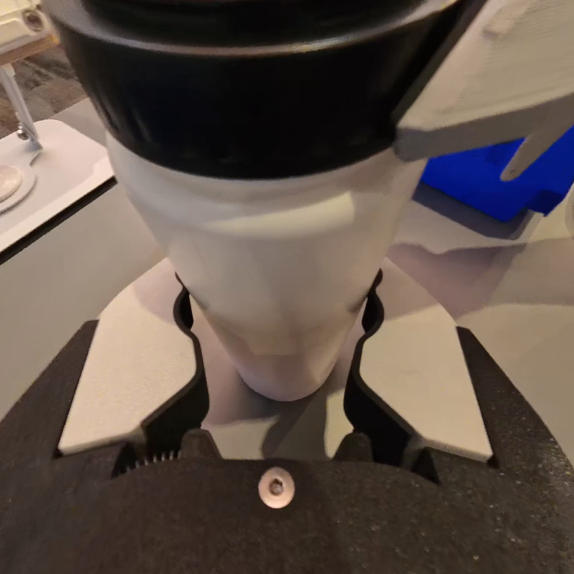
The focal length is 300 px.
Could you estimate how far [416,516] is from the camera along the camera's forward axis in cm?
4.9

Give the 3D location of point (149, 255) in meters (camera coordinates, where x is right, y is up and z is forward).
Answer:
(-0.124, 0.030, 0.270)

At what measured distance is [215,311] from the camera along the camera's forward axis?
0.092 meters

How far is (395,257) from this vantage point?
0.266 m

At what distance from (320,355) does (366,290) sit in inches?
1.61

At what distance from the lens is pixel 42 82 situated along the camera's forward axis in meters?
1.814

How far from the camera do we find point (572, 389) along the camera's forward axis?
21.2 centimetres

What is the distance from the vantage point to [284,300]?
0.076 metres

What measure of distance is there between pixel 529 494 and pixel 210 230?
73 mm

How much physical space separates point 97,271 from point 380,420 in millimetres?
272

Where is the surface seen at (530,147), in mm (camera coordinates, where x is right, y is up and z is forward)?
(53, 31, 66)

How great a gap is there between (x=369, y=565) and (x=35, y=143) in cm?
46.2

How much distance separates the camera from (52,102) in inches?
66.62

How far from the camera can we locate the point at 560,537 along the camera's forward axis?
0.051 meters

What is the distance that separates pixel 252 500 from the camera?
4.9 cm

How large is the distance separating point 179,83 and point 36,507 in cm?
6.8

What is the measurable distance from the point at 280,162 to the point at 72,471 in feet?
0.211

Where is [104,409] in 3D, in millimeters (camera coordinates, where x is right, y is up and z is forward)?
(-39, -26, 65)
